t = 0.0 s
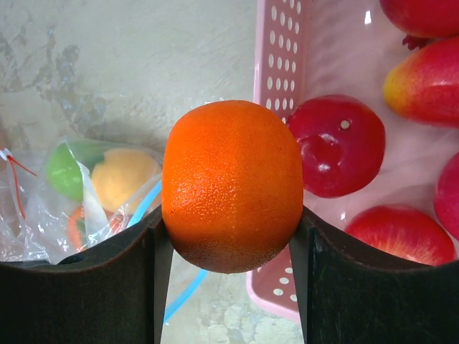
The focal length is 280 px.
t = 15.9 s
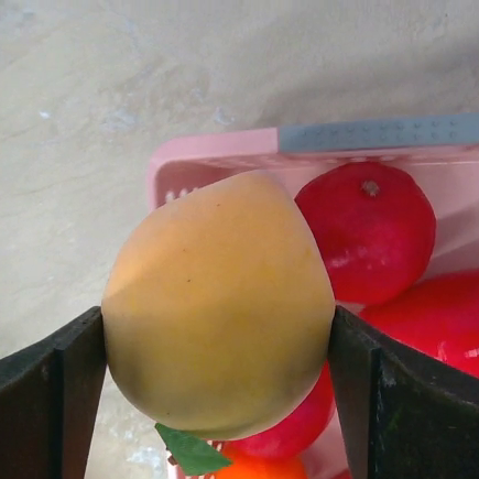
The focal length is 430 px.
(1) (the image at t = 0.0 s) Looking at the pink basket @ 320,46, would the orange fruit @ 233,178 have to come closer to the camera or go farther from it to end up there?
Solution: farther
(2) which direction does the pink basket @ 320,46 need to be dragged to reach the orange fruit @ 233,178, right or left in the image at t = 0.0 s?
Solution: left
